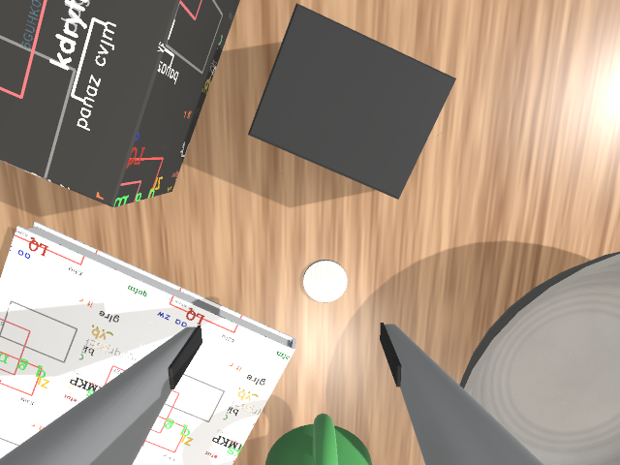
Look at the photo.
What's the range from the camera to the block seen at 349,103?
[1] 26.7 cm
[2] 3.4 cm
[3] 6.7 cm
[4] 13.4 cm
Answer:
4
depth check: the point at 79,134 vs the book seen at 109,325, which is farther
[1] the point at 79,134
[2] the book seen at 109,325
Answer:
2
Need depth of the bowl seen at 557,366 from the camera.
[1] 48.4 cm
[2] 31.2 cm
[3] 20.1 cm
Answer:
3
How far from the camera would you say the coin seen at 325,281 is?
[1] 8.2 cm
[2] 12.5 cm
[3] 19.1 cm
Answer:
3
How far does the camera sit from the point at 197,275?
[1] 19.2 cm
[2] 41.6 cm
[3] 8.9 cm
[4] 89.8 cm
Answer:
1
distance from camera to the point at 26,168?
[1] 5.9 cm
[2] 12.3 cm
[3] 2.8 cm
[4] 25.5 cm
Answer:
2
Tell me the distance from the viewpoint to the point at 1,235.
[1] 72.8 cm
[2] 36.9 cm
[3] 18.7 cm
[4] 9.5 cm
Answer:
3
What's the camera's distance to the point at 573,374?
[1] 12.1 cm
[2] 20.2 cm
Answer:
2
